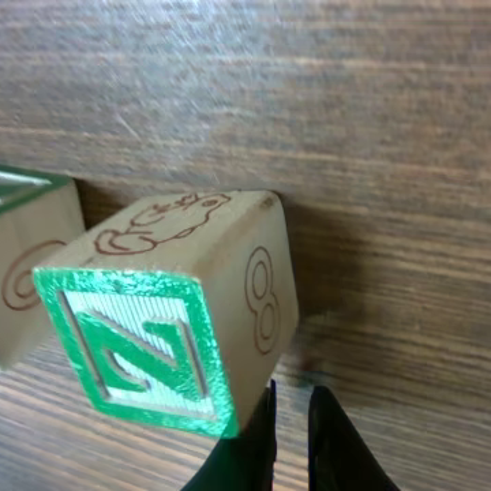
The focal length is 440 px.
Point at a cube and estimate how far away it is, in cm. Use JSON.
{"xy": [167, 291], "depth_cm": 5.9}
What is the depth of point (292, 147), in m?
0.075
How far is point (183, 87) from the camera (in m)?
0.076
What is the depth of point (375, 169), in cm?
7.2
